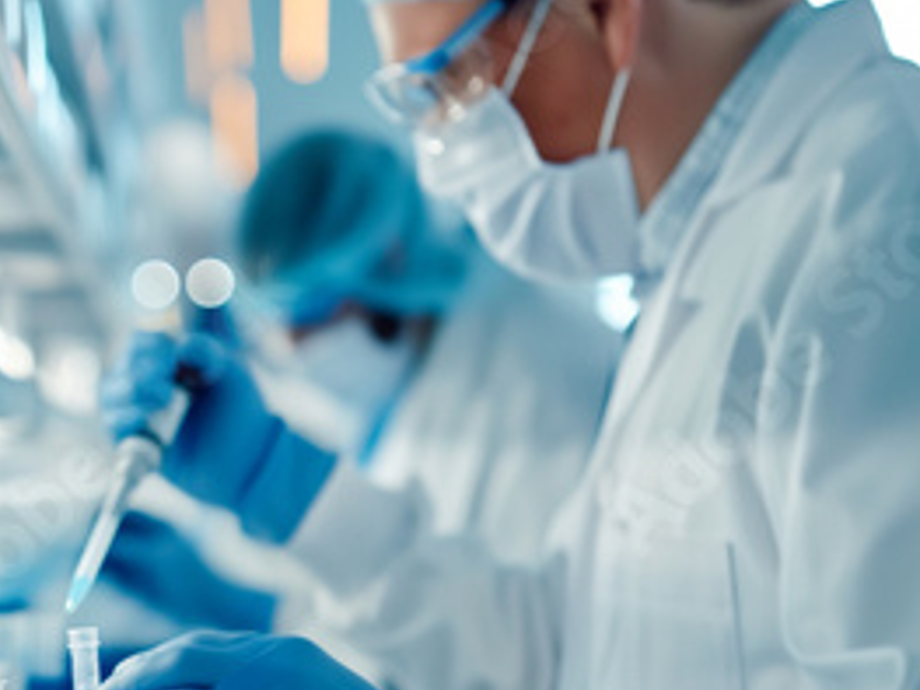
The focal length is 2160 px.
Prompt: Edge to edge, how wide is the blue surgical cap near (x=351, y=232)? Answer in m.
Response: 0.22 meters

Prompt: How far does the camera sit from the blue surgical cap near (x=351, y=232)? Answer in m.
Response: 2.00 meters

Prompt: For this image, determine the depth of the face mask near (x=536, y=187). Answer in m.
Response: 1.34 meters

